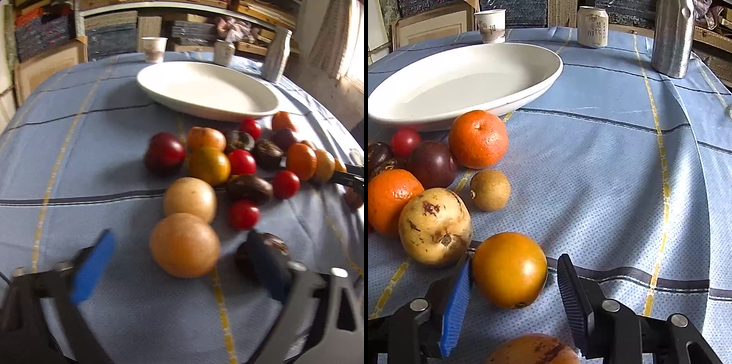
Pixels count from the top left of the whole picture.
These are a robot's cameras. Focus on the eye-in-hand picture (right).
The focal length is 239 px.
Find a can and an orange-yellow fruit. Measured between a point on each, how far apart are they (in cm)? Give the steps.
Can: at (592, 27), depth ≈ 36.2 cm
Orange-yellow fruit: at (509, 269), depth ≈ 10.3 cm
Offset across the image ≈ 40.1 cm
Depth offset = 36.2 - 10.3 = 25.9 cm
Distance = √(offset across the image² + depth offset²) = √(40.1² + 25.9²) = 47.7 cm
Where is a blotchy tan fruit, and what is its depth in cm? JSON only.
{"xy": [435, 226], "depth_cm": 11.4}
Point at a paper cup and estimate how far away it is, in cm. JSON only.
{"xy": [490, 25], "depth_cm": 42.4}
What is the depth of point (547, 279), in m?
0.127
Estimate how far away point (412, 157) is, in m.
0.164
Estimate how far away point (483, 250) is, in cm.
11.1
